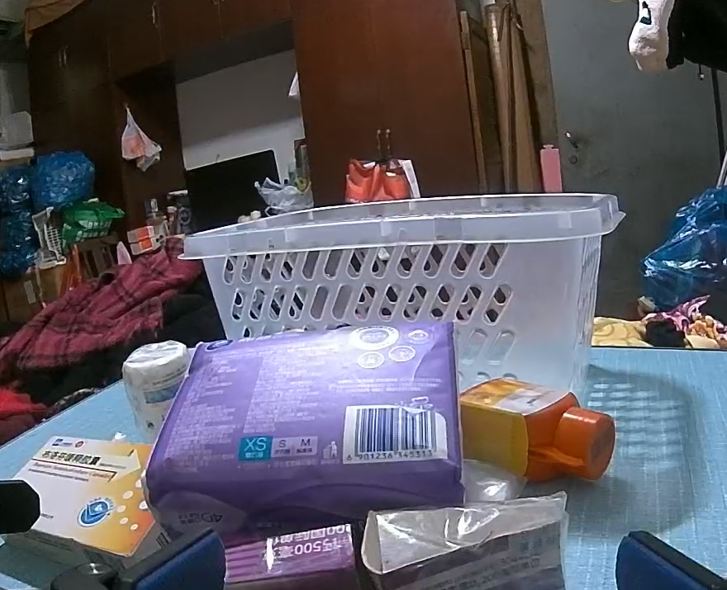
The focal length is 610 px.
Input: What depth does the camera see the orange bottle near 538,432 at?
Output: 27 cm.
Input: Farther one, the plastic bag near 472,564 or the spot at pixel 333,8?
Output: The spot at pixel 333,8.
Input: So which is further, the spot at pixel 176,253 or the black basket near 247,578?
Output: No black basket visible.
Input: From this vantage point, how far off is the basket near 414,284?
Output: 34 cm.
Input: How far does the purple pack near 315,416 lie from the point of view of this shot?
Output: 22 cm.
